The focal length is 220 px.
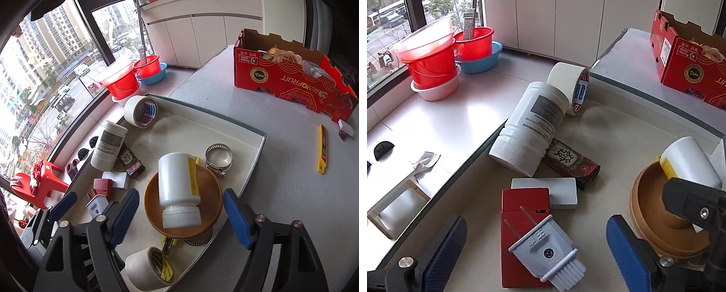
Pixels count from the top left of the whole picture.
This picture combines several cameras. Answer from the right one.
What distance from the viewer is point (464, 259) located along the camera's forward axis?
0.128 metres

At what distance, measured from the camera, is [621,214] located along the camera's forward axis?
15.6 cm

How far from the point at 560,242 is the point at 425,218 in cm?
8.8

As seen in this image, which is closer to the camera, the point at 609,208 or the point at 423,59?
the point at 609,208

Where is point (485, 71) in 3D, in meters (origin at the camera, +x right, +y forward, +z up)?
(-0.406, 1.346, 0.508)

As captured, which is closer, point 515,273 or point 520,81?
point 515,273

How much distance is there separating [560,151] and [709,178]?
12.0cm

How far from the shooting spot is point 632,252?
0.248 ft

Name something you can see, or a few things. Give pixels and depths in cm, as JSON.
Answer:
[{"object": "grey plug", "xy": [546, 253], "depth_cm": 10.8}, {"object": "red flat box", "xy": [524, 203], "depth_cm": 13.1}]

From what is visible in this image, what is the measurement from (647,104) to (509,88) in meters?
1.076

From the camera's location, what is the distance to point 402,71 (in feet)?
3.480

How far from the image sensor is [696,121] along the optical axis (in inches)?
7.64

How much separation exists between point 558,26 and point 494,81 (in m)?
0.521

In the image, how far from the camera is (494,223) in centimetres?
14.8

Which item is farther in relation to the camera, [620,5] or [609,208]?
[620,5]

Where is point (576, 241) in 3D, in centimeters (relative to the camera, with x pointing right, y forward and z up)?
(2.2, 14.2, -6.7)

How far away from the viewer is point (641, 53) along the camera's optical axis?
0.387 meters

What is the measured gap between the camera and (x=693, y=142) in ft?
0.426
